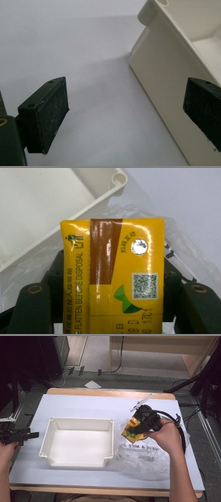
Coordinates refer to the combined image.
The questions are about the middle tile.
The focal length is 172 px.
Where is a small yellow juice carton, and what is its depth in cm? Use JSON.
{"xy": [113, 282], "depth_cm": 7.3}
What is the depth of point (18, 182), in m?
0.287
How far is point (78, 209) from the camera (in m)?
0.277
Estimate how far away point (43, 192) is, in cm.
28.3
